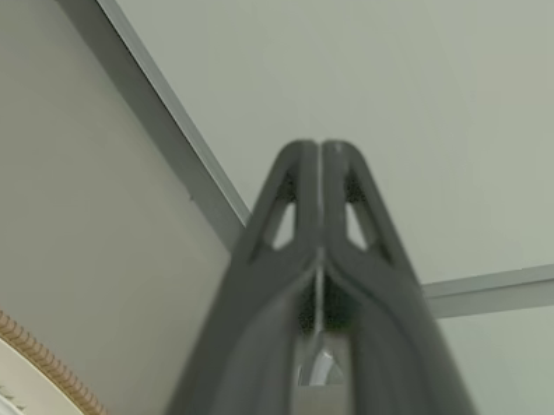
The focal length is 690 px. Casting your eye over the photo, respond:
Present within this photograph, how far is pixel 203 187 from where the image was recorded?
3.109ft

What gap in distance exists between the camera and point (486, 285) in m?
0.91

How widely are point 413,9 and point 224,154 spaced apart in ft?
0.97

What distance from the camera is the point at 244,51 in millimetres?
717

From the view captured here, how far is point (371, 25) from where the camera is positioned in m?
0.67

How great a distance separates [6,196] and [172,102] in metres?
0.22

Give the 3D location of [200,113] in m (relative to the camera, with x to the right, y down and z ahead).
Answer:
(-0.087, -0.110, 0.788)

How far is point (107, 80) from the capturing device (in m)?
0.80

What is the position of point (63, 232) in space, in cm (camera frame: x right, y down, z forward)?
(-21.3, 2.4, 70.1)

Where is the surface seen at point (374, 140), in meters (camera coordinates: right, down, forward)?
(0.112, -0.077, 0.767)

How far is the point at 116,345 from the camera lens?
2.444ft

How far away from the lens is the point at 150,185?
84.1 centimetres

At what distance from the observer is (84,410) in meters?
0.49

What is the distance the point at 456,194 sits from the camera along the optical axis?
803mm

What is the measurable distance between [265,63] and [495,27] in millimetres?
241
